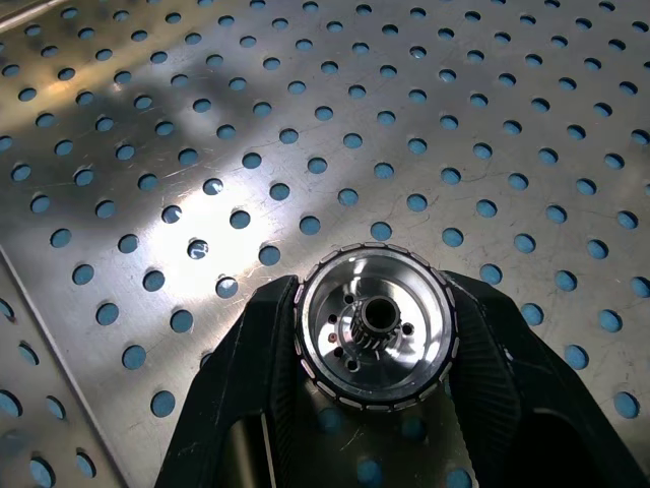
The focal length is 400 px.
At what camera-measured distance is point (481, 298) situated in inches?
3.16

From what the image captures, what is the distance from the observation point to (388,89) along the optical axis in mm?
150

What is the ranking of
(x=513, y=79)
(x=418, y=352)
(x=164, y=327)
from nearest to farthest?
1. (x=418, y=352)
2. (x=164, y=327)
3. (x=513, y=79)

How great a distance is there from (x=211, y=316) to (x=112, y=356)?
3.0cm

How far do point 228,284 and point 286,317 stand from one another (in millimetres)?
39

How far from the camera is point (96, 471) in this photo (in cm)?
10.1

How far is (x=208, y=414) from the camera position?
6.0cm

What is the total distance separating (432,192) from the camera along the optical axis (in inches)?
5.19

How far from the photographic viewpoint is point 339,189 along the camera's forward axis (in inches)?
5.25

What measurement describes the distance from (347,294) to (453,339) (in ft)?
0.082

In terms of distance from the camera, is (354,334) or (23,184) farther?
(23,184)

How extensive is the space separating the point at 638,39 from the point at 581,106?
0.046 meters

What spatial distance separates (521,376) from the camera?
6.2 centimetres

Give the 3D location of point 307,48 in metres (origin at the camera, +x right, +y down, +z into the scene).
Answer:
(-0.004, -0.078, 0.159)

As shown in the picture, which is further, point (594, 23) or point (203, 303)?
point (594, 23)

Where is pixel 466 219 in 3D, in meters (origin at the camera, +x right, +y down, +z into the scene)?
(0.048, -0.008, 0.127)

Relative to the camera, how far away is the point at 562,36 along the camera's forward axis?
0.523 ft

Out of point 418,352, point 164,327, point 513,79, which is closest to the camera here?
point 418,352

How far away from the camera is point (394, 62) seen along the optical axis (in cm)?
15.5

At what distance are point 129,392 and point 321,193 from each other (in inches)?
3.21

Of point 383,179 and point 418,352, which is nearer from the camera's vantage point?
point 418,352

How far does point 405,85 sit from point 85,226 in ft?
0.404

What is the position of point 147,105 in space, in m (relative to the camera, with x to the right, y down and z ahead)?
(-0.064, -0.052, 0.150)
